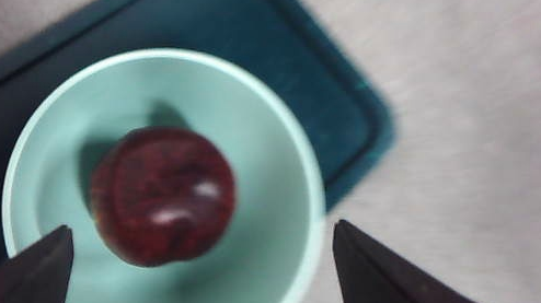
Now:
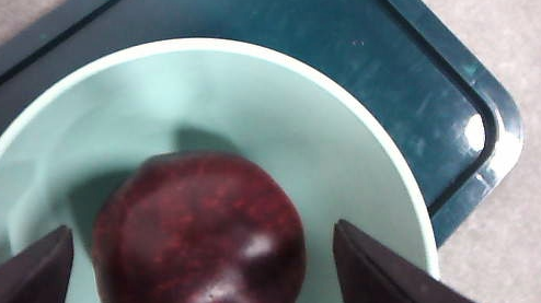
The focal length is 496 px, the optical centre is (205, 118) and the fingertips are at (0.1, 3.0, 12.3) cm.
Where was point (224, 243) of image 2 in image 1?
[183, 180]
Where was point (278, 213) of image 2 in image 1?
[219, 166]
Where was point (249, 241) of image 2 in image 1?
[199, 180]
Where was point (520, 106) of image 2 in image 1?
[399, 113]
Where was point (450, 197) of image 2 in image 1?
[343, 173]
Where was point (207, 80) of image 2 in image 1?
[175, 77]
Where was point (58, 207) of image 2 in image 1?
[65, 162]
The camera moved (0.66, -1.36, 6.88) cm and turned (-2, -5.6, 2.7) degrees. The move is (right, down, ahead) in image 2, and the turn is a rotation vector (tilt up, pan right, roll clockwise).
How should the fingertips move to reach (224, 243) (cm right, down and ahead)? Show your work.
Same point in image 1: (183, 180)
Lens distortion: small
Without the rotation = (183, 180) rotated by (2, 5.6, -2.7) degrees = (234, 162)
Parallax in y = 162 - 243 = -81 px
Pixels from centre = 162 - 118 = 44 px
Depth = (focal length × move down - pixels from centre × move ahead) / parallax = (496 × (-1.36) - 44 × 6.88) / (-81) = (-674.56 - 302.72) / (-81) = -977.28 / (-81) = 12.1 cm
Right of the camera = (x - centre x) × depth / focal length = (224 - 205) × 12.1 / 496 = 0.5 cm
Down from the camera = (y - centre y) × depth / focal length = (243 - 118) × 12.1 / 496 = 3.0 cm
Offset = (right, down, depth) - fingertips = (0.5, 3.0, 12.1) - (0.1, 3.0, 12.3) = (0.4, 0.0, -0.2) cm
Between the fingers? yes
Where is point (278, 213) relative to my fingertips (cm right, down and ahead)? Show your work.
Same point in image 1: (219, 166)
Lens distortion: small
Without the rotation = (219, 166) rotated by (2, 5.6, -2.7) degrees = (270, 147)
Parallax in y = 147 - 213 = -66 px
Pixels from centre = 147 - 118 = 29 px
Depth = (focal length × move down - pixels from centre × move ahead) / parallax = (496 × (-1.36) - 29 × 6.88) / (-66) = (-674.56 - 199.52) / (-66) = -874.08 / (-66) = 13.2 cm
Right of the camera = (x - centre x) × depth / focal length = (278 - 205) × 13.2 / 496 = 1.9 cm
Down from the camera = (y - centre y) × depth / focal length = (213 - 118) × 13.2 / 496 = 2.5 cm
Offset = (right, down, depth) - fingertips = (1.9, 2.5, 13.2) - (0.1, 3.0, 12.3) = (1.8, -0.5, 0.9) cm
Between the fingers? maybe
